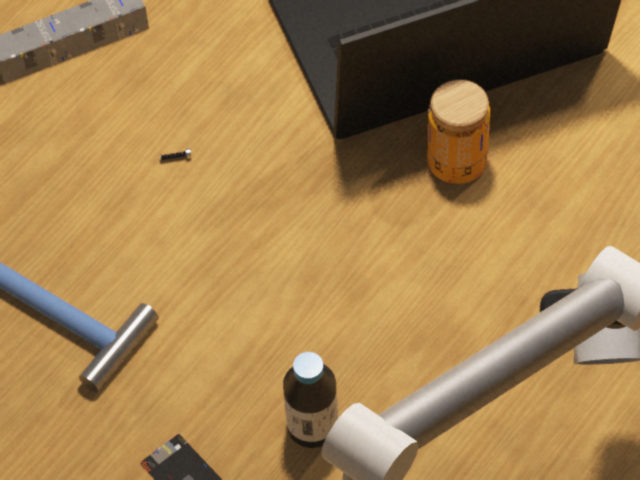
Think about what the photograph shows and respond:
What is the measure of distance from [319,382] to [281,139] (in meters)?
0.408

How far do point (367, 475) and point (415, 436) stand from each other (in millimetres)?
55

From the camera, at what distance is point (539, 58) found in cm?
244.4

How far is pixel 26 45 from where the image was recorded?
2476 millimetres

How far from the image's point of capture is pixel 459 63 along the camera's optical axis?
7.802 feet

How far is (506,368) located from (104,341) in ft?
2.241

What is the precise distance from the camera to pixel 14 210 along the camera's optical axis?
7.875 ft

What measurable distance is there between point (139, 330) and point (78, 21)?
0.429 metres

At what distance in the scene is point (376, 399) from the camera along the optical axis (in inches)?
88.64

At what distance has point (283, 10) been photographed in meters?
2.533

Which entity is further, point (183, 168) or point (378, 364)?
point (183, 168)

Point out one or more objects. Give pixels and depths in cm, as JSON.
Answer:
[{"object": "jar", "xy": [458, 132], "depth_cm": 231.5}, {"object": "laptop", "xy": [430, 49], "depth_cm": 232.1}]

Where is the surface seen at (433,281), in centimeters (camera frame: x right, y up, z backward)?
(12.7, -4.7, -233.0)

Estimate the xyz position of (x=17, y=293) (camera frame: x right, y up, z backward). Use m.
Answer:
(-0.338, -0.060, -2.316)

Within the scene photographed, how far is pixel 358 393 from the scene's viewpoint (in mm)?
2256

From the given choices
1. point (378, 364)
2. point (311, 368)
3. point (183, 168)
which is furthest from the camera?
point (183, 168)

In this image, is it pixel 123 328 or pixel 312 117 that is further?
pixel 312 117

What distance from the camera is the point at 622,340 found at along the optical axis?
2.041 metres
